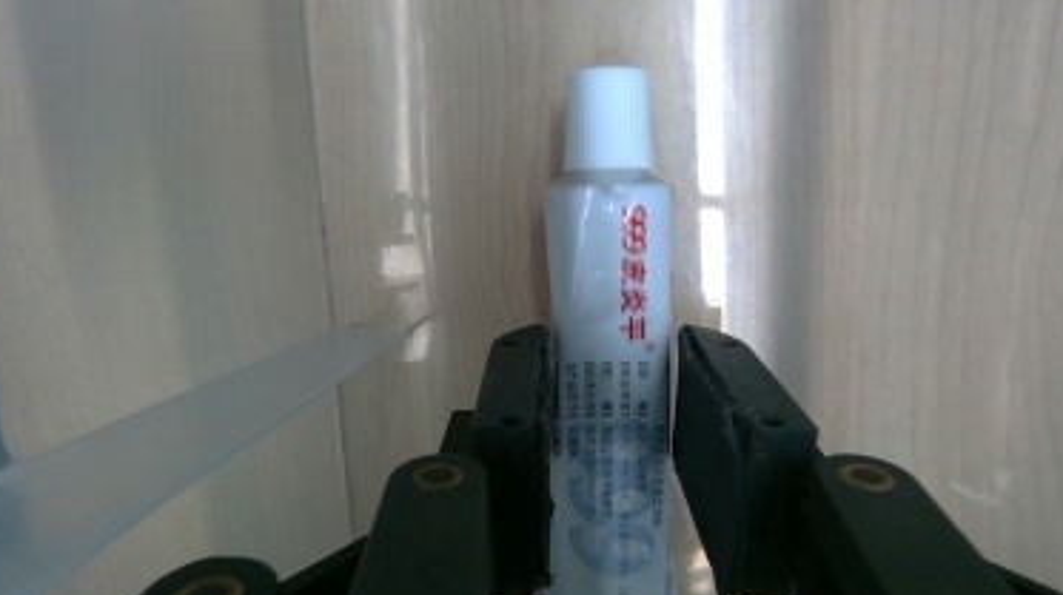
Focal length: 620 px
Q1. From this photo, how wide is the white cap near (608, 138)?
A1. Approx. 0.4 in

Q2. Find the distance between the white cap near (608, 138) and the camera.
A2. Approx. 3.4 in

